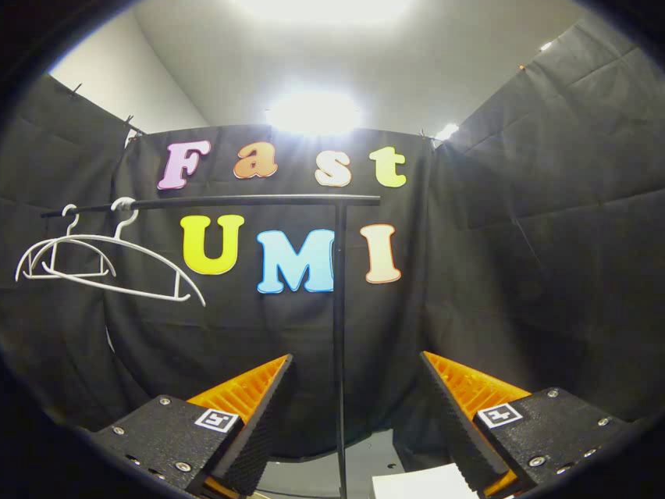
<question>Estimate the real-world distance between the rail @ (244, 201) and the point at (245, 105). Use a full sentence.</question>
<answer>Between the rail @ (244, 201) and the point at (245, 105), the distance is 316.4 cm.</answer>
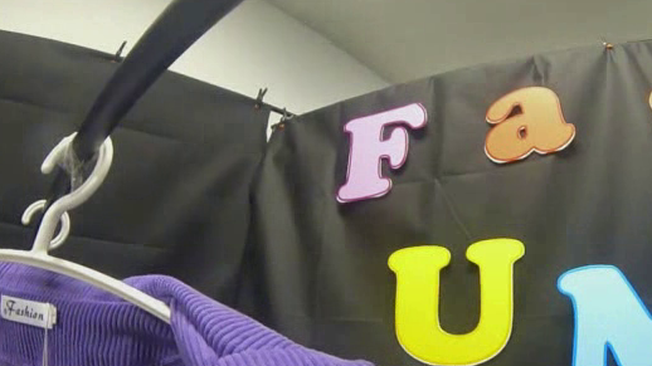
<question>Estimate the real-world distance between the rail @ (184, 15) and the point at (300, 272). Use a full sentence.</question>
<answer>Between the rail @ (184, 15) and the point at (300, 272), the distance is 108.8 cm.</answer>
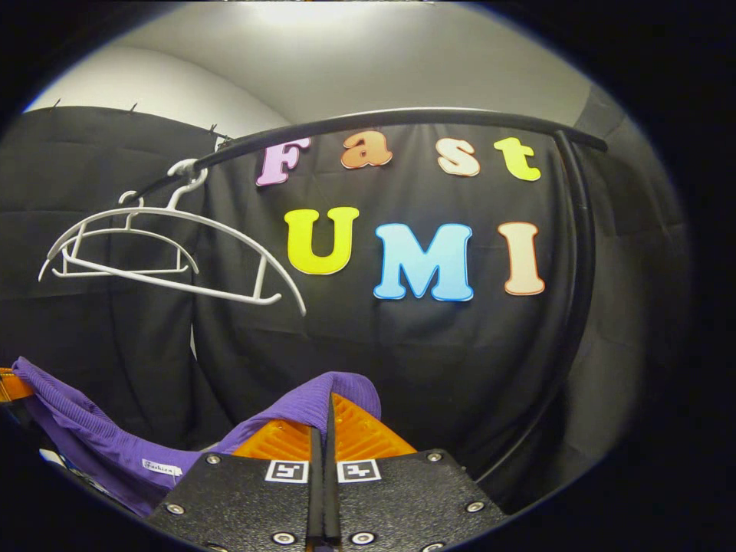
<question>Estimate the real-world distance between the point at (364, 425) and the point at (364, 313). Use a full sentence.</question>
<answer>Between the point at (364, 425) and the point at (364, 313), the distance is 81.7 cm.</answer>
